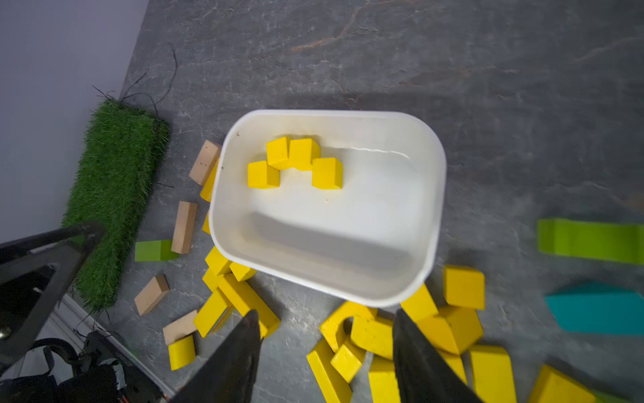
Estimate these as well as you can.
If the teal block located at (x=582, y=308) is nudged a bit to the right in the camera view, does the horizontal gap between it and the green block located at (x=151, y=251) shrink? No
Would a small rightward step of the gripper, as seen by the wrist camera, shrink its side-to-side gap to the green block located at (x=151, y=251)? No
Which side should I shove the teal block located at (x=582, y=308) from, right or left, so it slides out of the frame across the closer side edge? Left
